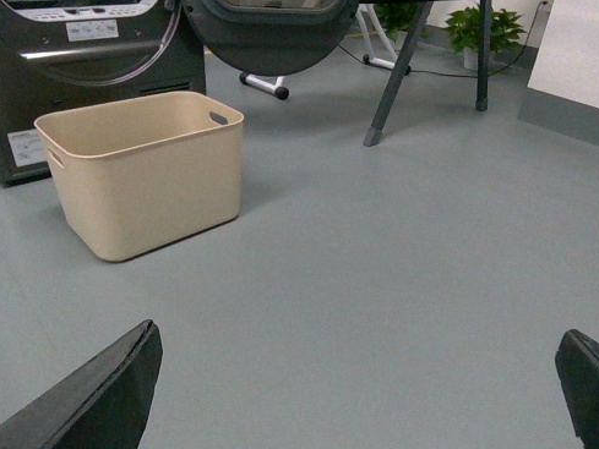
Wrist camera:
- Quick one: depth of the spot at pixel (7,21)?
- About 1.109 meters.
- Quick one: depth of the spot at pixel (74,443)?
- About 0.070 meters.
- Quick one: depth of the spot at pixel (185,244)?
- About 1.083 meters.
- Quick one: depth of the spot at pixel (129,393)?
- About 0.085 meters.
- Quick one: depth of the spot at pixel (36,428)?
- About 0.067 meters.
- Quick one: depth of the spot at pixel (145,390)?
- About 0.092 meters.
